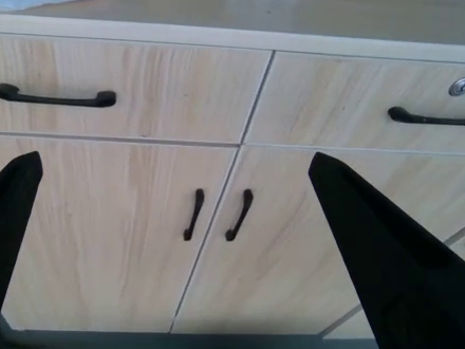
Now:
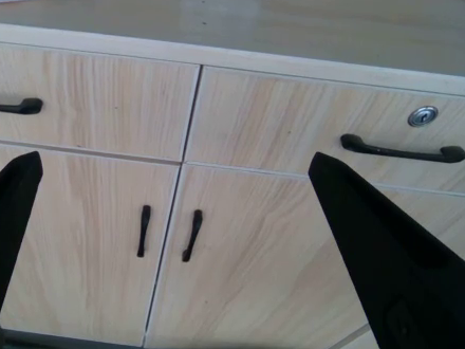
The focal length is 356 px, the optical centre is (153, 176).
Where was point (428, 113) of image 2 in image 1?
out of view
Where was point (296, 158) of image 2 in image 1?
[347, 132]
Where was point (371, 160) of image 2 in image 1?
[411, 129]
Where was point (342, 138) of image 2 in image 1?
[390, 110]
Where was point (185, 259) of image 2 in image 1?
[229, 239]
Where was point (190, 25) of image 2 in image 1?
[258, 14]
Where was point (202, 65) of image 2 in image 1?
[274, 50]
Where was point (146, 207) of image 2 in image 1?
[199, 191]
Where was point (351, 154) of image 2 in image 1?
[395, 125]
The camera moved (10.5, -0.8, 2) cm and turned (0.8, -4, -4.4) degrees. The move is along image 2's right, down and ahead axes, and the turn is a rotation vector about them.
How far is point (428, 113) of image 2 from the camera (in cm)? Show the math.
In image 1: out of view, so can't triangulate
Depth by eye ≈ 32.9 cm
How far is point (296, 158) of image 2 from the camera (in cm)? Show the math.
In image 1: (347, 132)
Lens distortion: small
Without the rotation = (347, 132) rotated by (-0.8, 4, 4.4) degrees = (383, 152)
Shift in x = 383 - 296 = 87 px
Pixels from centre = 383 - 153 = 230 px
Depth = (focal length · move right - pixels from centre · move ahead) / shift = (356 · 10.5 - 230 · 2) / 87 = (3738 - 460) / 87 = 3278 / 87 = 37.7 cm
